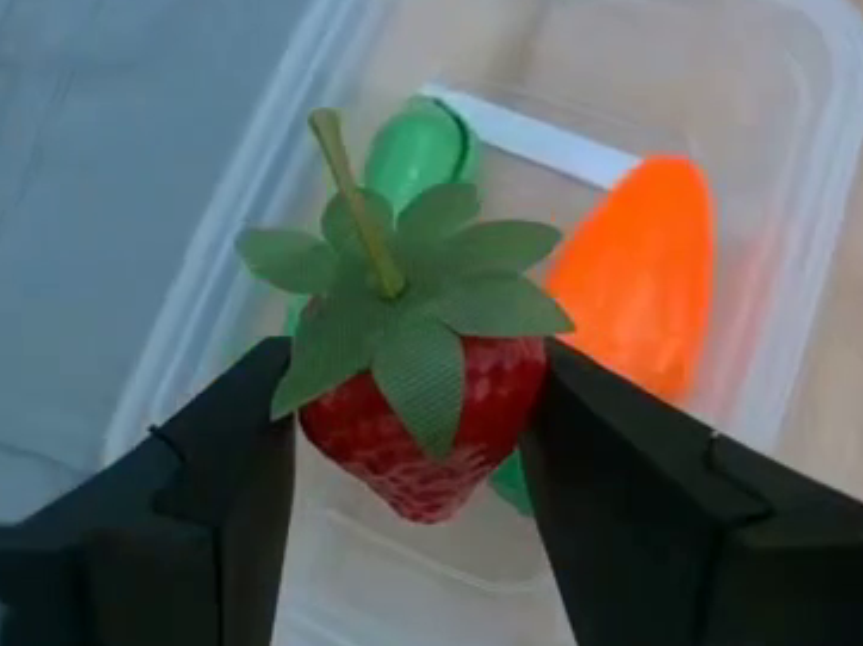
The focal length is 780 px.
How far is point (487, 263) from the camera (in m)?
0.09
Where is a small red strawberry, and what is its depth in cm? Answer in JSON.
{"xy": [413, 377], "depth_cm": 8.3}
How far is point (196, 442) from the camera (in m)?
0.07
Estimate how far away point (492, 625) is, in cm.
19.1
